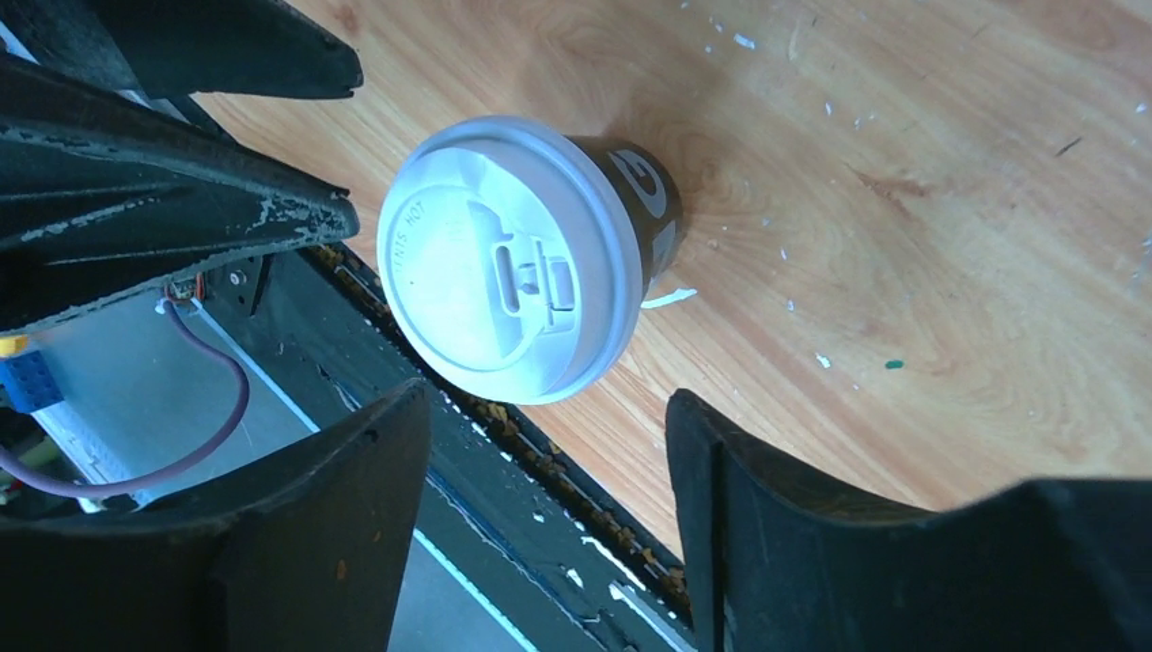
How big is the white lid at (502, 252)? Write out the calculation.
True span ≈ 8.4 cm
Edge pixels: (432, 139), (586, 385)
Apparent span = √((586 − 432)² + (385 − 139)²) = 290 px
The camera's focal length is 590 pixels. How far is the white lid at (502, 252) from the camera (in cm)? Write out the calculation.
Distance = focal length × true span / apparent span = 590 × 8.4 / 290 = 17.1 cm
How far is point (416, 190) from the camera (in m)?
0.170
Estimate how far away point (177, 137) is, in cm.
10.8
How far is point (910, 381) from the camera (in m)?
0.221
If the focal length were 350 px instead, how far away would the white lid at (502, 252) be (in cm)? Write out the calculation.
Distance = focal length × true span / apparent span = 350 × 8.4 / 290 = 10.1 cm
